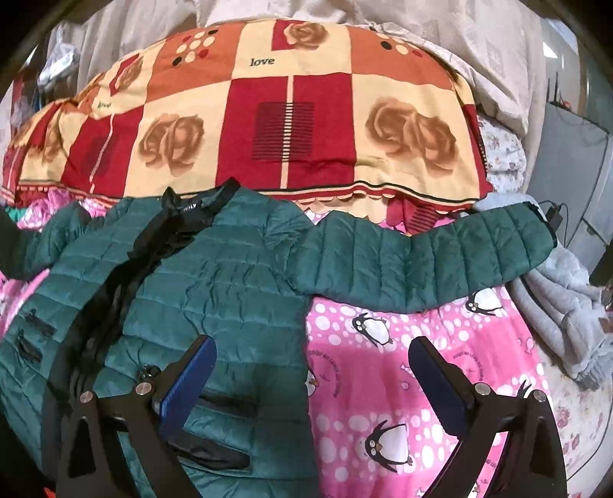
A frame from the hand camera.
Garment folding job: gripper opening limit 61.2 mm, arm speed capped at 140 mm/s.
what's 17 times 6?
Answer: 17 times 6 is 102.
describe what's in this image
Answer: A dark teal quilted jacket is spread out on a pink penguin-print sheet, with a red, orange and cream rose-patterned blanket behind it, a grey garment to the right and two black gripper fingers in the foreground.
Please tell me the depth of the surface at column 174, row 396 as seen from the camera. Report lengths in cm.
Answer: Maybe 6.2 cm.
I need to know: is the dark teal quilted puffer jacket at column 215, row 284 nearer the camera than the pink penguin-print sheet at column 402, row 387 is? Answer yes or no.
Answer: no
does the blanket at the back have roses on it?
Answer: Yes, it has large brownish roses printed on it.
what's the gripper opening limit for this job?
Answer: The gripper opening limit is 61.2 mm.
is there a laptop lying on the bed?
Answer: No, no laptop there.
